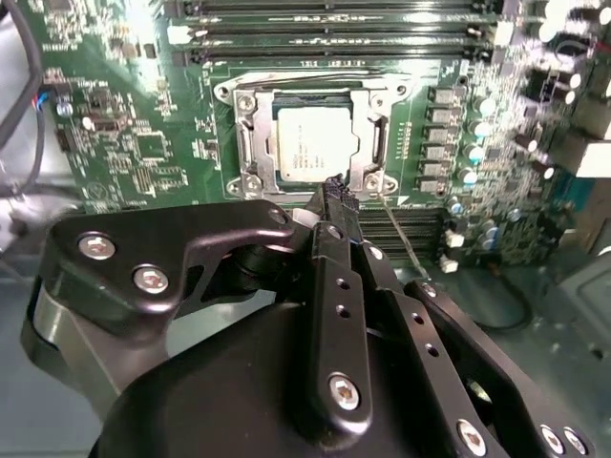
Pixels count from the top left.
The cpu cover @ x=368, y=100 closer than 80 mm to the lens? Write 1 for yes and 0 for no.
0

Depth estimate for the thin steel rod @ x=406, y=239, please.
245 mm

Compared to point x=586, y=405, how much farther from the lens is point x=400, y=215?
64 mm

Camera distance of point x=45, y=396?
183 mm

